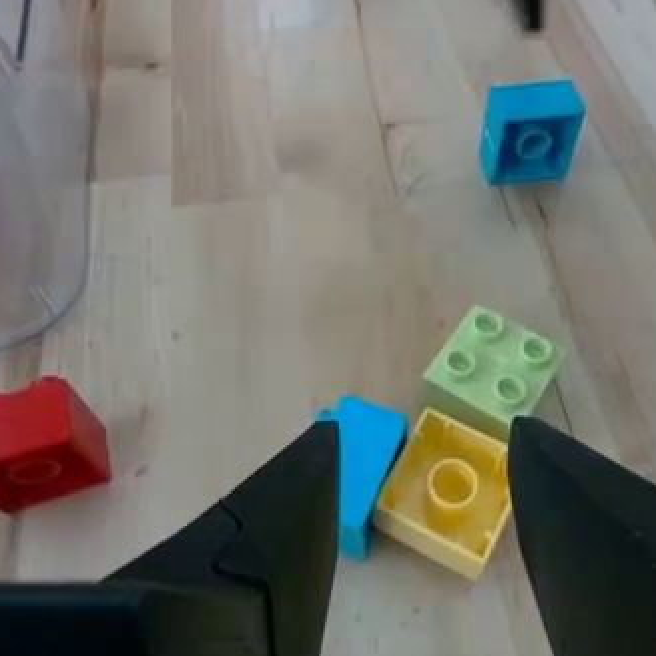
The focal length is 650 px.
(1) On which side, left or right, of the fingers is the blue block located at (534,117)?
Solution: With respect to the fingers, the blue block located at (534,117) is located on the right.
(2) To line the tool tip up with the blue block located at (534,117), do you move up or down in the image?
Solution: For the jaws to point directly at the blue block located at (534,117), the camera frame direction is up.
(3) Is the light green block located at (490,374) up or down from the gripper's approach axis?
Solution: To aim directly at the light green block located at (490,374), the end effector must shift, in its own frame, down.
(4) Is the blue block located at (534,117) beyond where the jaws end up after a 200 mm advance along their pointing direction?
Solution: nope
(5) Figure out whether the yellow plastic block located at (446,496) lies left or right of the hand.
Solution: To bring the tool in line with the yellow plastic block located at (446,496), nudge it right.
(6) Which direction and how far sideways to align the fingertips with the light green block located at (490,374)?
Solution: In the left-right direction, the light green block located at (490,374) is displaced from the claw by 25 mm to the right.
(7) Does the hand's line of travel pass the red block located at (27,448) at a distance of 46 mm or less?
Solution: nope
